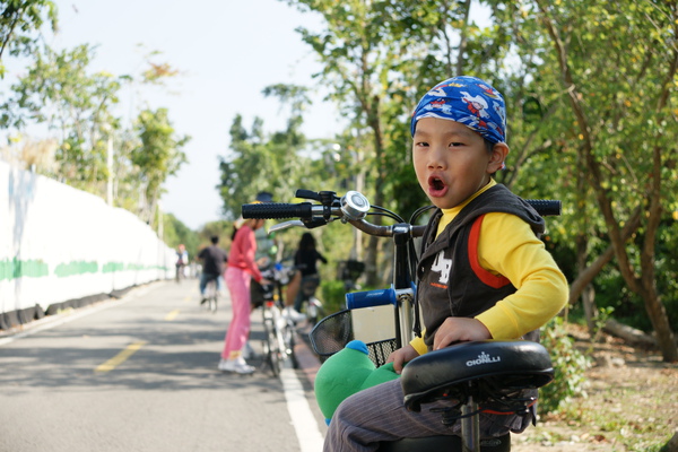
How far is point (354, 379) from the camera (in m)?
2.467
